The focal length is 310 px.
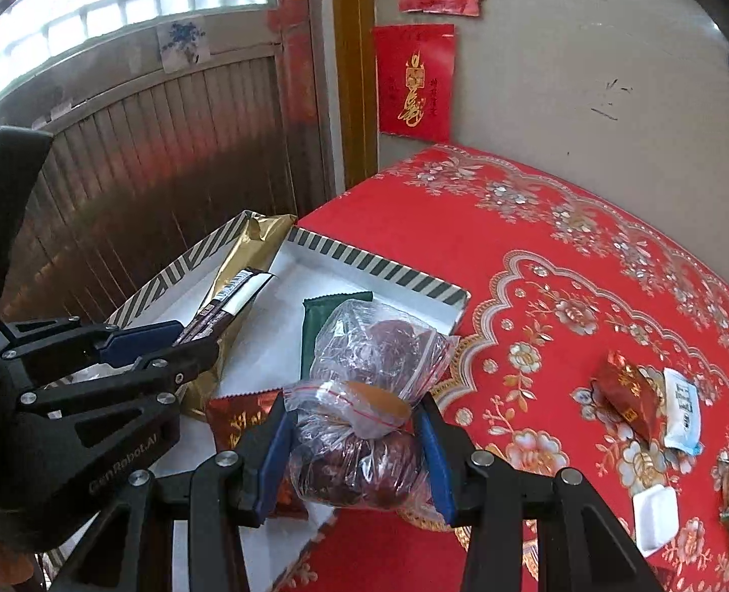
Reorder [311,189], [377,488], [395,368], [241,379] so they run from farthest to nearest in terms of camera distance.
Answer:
[311,189] → [241,379] → [395,368] → [377,488]

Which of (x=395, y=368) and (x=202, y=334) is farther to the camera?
(x=202, y=334)

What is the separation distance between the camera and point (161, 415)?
80mm

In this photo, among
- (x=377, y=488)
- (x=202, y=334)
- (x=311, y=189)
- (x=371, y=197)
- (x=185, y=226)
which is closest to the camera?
(x=377, y=488)

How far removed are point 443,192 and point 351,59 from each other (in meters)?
0.369

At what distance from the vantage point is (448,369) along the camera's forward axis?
201 mm

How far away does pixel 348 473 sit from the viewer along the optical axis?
8.2cm

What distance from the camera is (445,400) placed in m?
0.185

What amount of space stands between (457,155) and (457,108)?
11.8 centimetres

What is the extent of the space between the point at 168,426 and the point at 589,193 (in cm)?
63.7

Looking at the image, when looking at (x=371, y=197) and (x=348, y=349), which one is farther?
(x=371, y=197)

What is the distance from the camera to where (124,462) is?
61mm

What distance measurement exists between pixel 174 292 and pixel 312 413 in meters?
0.215

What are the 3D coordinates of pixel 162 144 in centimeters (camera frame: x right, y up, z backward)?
(-27.6, 21.8, -32.8)

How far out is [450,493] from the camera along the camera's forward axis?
0.061 meters

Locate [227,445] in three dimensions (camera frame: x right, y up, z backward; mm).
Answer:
(-73, -79, -141)

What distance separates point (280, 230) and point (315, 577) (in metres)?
0.240

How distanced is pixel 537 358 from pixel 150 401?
0.778 feet

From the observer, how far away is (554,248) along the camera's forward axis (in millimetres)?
303

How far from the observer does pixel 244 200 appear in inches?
19.70

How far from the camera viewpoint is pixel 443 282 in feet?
0.672

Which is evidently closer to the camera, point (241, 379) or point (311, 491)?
point (311, 491)

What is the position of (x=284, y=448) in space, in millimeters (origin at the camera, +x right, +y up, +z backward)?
(-24, -46, -84)
